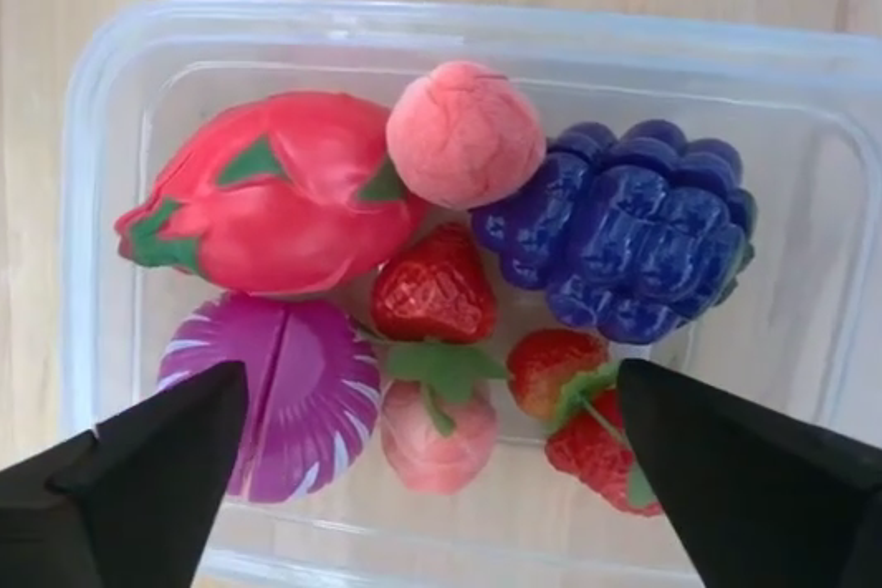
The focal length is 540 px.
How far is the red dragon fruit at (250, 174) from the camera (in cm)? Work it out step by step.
Actual size: about 4.1 cm
Opposite edges: (223, 111), (302, 292)
Apparent size = sqrt((302 - 223)^2 + (292 - 111)^2) = 197 px
Depth = focal length * actual size / apparent size = 540 * 4.1 / 197 = 11.2 cm
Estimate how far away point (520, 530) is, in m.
0.16
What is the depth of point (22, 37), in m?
0.16
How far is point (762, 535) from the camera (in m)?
0.07
